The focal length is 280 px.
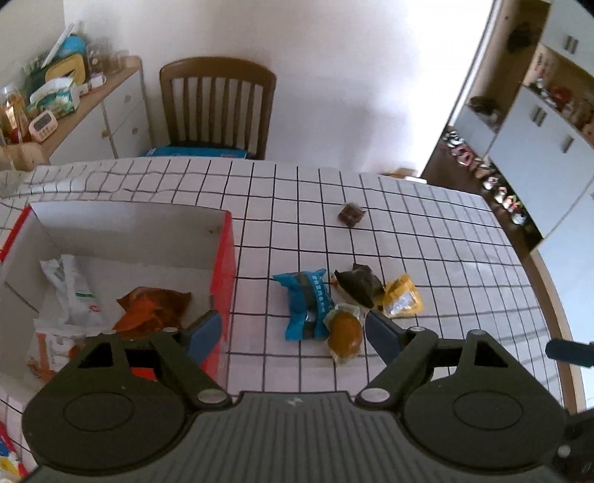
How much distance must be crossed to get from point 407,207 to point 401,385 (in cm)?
41.9

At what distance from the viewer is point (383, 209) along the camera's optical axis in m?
0.42

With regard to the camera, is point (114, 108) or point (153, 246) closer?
point (153, 246)

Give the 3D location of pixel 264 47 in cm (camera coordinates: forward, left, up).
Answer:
(75.6, 9.8, 67.0)

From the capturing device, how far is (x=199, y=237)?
0.27 m

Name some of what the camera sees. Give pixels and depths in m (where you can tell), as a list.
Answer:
- wrapped brown bun (345, 332): 0.267 m
- yellow packet (403, 301): 0.293 m
- blue packet (306, 304): 0.276 m
- wooden chair (217, 107): 0.891 m
- dark packet (360, 284): 0.284 m
- cluttered sideboard (74, 96)

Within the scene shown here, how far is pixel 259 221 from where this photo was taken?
37.2 cm

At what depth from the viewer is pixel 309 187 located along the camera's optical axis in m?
0.43

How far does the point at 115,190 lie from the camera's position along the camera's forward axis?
0.37 meters

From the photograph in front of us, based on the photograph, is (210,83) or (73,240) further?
(210,83)

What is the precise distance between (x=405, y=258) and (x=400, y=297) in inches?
3.83

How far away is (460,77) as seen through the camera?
80.3 cm

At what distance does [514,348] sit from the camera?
11.66 inches

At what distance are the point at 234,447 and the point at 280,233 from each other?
0.33 m

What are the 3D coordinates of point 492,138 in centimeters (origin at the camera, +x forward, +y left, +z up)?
(182.4, -172.0, 95.0)

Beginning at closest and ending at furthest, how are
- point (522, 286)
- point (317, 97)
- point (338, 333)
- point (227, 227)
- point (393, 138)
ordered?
point (227, 227) → point (338, 333) → point (522, 286) → point (317, 97) → point (393, 138)

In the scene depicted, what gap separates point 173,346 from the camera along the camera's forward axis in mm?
82

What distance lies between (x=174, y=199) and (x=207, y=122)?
2.330 feet
